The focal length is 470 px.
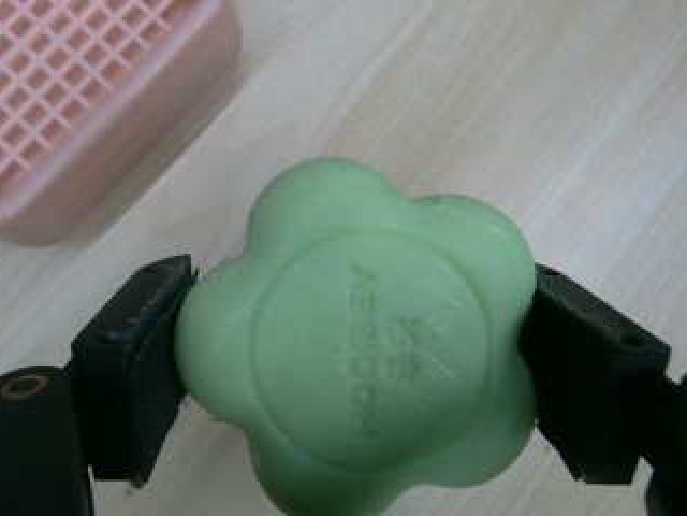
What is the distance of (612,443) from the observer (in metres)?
0.072

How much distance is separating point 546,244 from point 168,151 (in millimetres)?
149

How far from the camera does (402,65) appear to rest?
0.186 meters

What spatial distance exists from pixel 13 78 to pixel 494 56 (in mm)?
181

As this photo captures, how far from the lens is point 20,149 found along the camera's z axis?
0.498ft

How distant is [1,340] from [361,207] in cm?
15.7

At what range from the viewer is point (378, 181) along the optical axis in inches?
3.03

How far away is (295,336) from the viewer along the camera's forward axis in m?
0.071

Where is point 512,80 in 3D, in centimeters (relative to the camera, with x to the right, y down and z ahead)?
(6.6, -7.0, 19.1)

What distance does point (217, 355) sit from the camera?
0.071m

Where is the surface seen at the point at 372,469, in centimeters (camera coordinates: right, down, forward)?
(0.4, 3.4, 7.4)

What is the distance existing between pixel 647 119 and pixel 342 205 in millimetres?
180

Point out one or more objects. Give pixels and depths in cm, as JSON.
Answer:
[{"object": "green flower-shaped soap", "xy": [359, 345], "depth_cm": 7.2}, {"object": "pink soap dish", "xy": [41, 102], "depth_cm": 15.3}]

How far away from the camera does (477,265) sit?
76 mm

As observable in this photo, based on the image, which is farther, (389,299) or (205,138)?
(205,138)

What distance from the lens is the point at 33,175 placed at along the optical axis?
134 mm

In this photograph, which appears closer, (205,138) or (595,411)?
(595,411)

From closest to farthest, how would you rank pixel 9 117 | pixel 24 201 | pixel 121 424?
1. pixel 121 424
2. pixel 24 201
3. pixel 9 117
